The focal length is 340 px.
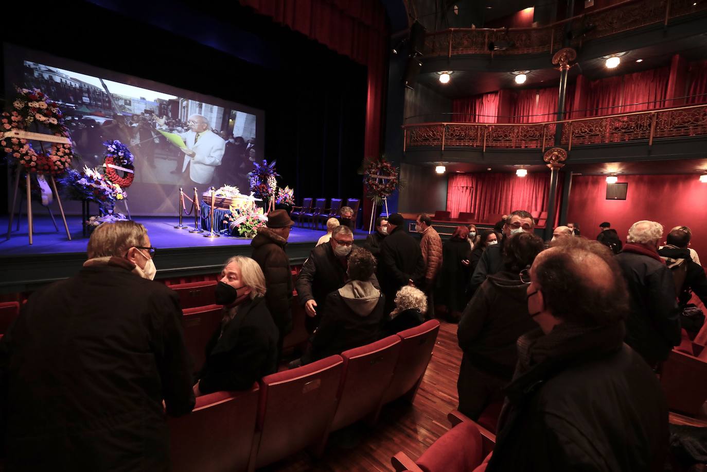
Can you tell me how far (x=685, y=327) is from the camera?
129 inches

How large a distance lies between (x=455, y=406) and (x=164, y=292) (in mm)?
2423

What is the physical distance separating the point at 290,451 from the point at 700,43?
465 inches

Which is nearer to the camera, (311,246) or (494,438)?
(494,438)

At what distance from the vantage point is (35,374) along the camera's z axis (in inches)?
40.3

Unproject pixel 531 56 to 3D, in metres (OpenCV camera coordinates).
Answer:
(5.10, -5.12, 9.66)

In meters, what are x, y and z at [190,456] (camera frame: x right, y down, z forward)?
(-0.70, 0.95, 1.46)

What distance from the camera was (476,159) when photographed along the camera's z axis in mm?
9875

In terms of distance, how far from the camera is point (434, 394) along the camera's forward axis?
2.90 m

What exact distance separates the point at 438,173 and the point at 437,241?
8.70 metres

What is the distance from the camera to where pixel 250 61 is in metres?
9.98

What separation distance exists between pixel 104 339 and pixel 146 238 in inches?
18.8

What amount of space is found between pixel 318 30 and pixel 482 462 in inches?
334

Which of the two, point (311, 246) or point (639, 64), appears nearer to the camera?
point (311, 246)

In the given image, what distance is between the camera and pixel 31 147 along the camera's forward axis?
4.20 meters

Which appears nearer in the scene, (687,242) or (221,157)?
(687,242)

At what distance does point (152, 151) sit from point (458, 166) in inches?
354

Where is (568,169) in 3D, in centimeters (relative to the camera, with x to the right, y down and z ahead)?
(637, -196, 1002)

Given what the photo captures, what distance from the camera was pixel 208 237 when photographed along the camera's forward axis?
19.6ft

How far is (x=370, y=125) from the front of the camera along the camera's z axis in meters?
9.83

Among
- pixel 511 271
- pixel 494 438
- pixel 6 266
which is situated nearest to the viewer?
pixel 494 438

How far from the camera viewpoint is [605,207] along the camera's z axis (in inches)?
410

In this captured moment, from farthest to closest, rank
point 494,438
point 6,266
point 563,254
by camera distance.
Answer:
1. point 6,266
2. point 494,438
3. point 563,254
